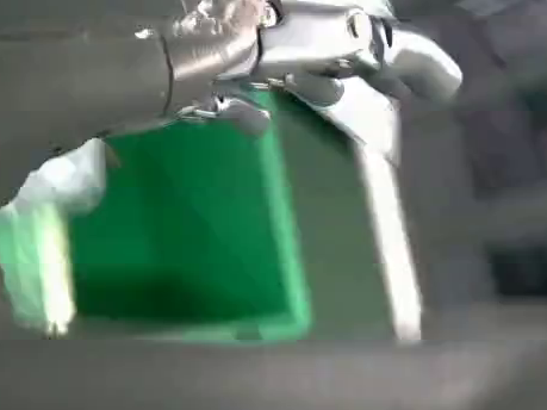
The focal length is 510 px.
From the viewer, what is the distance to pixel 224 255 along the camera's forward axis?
32.6 cm

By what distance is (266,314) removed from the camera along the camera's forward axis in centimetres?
30.9

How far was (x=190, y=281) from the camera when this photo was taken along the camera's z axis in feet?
1.08

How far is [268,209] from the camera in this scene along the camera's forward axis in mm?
319

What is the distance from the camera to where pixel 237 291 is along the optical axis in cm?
31.9

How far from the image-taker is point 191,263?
330 mm
